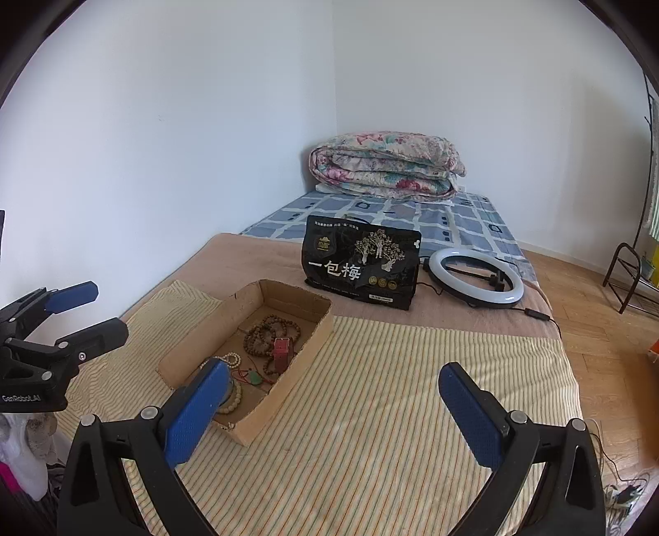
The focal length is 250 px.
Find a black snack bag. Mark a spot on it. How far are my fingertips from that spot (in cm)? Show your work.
Where the fingertips would meet: pixel (333, 356), depth ≈ 12.9 cm
Black snack bag: pixel (369, 263), depth ≈ 48.3 cm
Ahead = object depth − fingertip depth = 48.3 − 12.9 = 35.4 cm
Right of the fingertips ≈ 7.2 cm
Down from the fingertips ≈ -8.1 cm
Distance = √(ahead² + right² + down²) = √(35.4² + 7.2² + (-8.1)²) = 37.0 cm
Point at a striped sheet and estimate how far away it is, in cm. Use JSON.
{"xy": [362, 449], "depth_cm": 26.6}
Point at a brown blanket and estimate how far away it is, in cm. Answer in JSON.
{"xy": [232, 261], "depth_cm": 65.6}
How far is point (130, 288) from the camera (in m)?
0.51
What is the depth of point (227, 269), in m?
0.62
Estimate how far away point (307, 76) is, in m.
0.98
